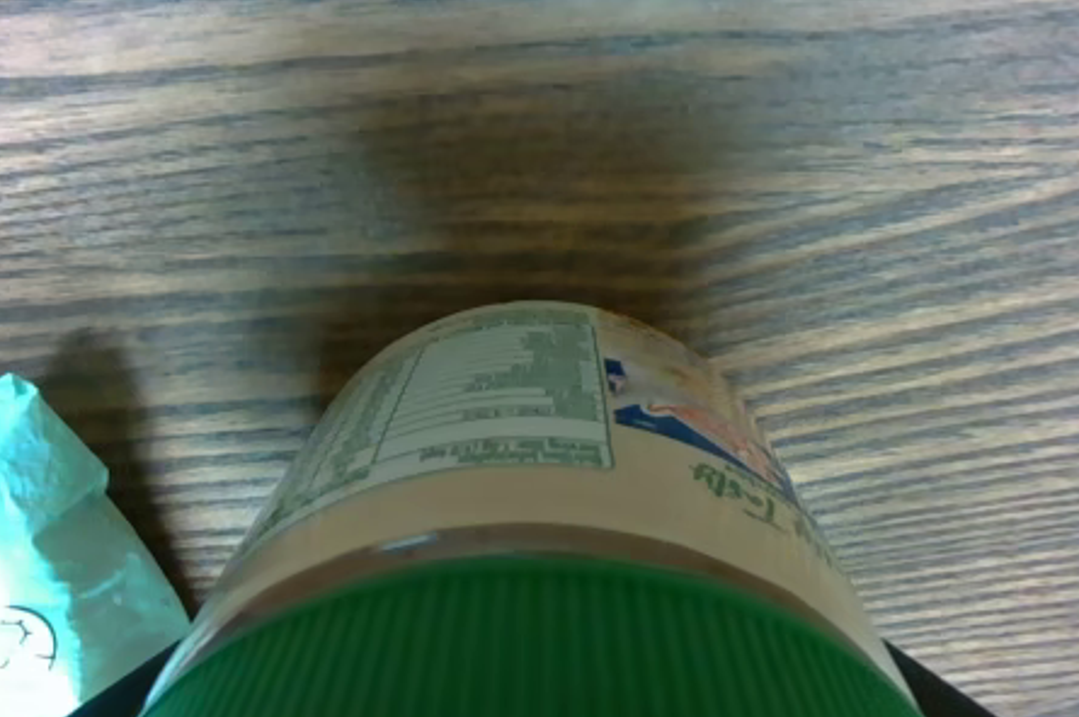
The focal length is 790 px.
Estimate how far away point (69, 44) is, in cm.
9.6
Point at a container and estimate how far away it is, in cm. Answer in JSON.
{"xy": [534, 618], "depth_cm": 5.4}
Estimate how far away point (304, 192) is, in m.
0.102
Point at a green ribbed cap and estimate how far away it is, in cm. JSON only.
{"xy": [491, 681], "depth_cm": 5.0}
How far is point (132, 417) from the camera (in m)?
0.114
